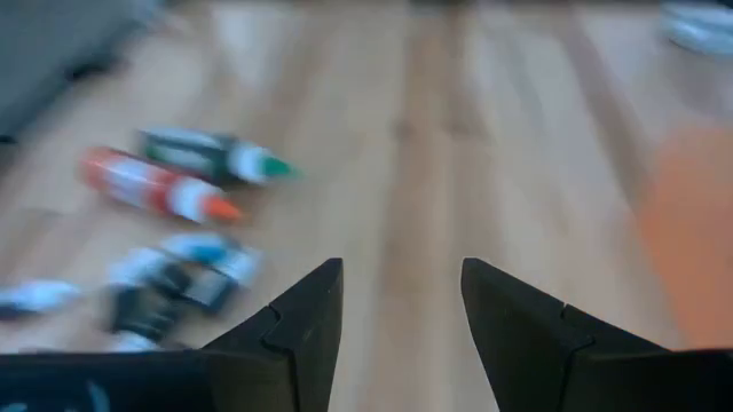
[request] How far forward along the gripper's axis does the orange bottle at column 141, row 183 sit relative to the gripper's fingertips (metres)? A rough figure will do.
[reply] 0.14 m
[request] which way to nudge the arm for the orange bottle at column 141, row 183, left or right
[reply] left
